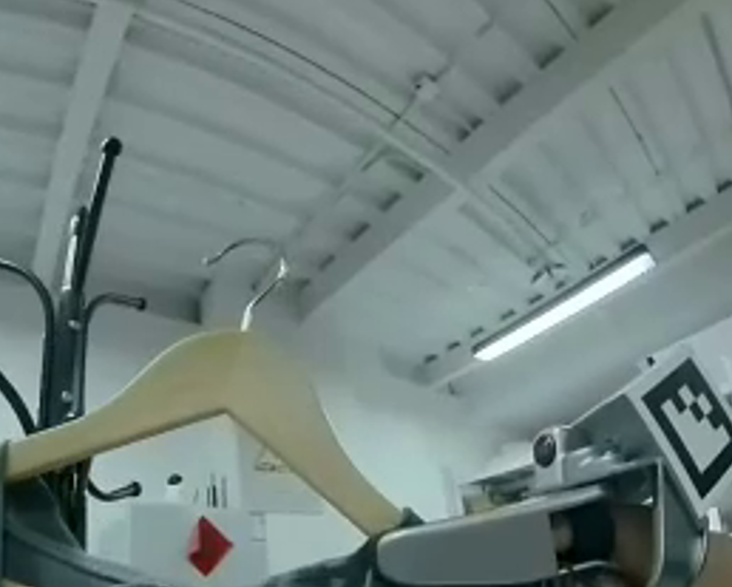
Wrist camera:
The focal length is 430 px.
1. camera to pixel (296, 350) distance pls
95.1 in
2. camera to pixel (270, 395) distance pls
8.0 in
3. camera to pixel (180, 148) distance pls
67.0 in
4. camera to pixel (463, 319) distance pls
127.8 in
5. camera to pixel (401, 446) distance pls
113.4 in
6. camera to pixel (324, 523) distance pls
74.3 in
